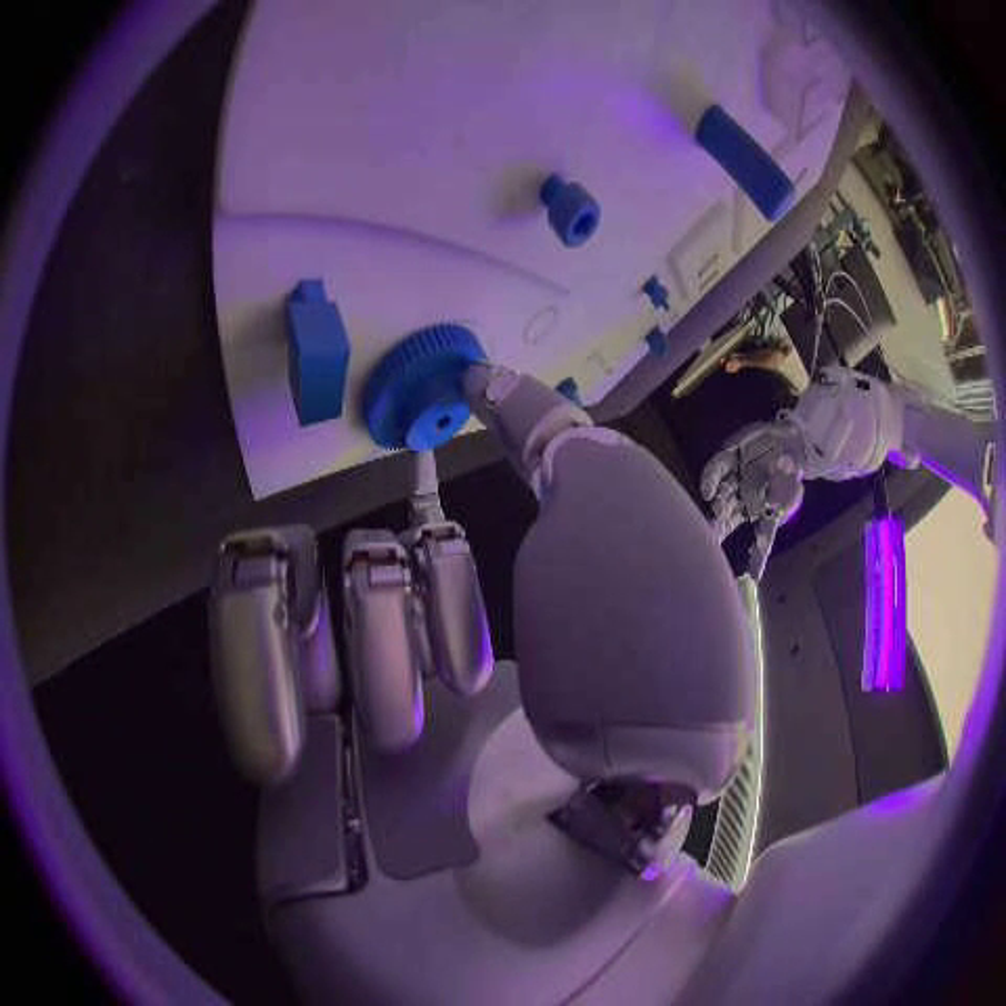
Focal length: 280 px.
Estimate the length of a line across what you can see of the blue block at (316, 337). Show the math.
Real span ≈ 3.1 cm
Edge pixels: (312, 279), (323, 421)
Apparent span = √((323 - 312)² + (421 - 279)²) = 142 px
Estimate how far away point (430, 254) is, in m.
0.073
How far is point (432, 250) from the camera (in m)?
0.072
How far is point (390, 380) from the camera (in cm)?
9.7
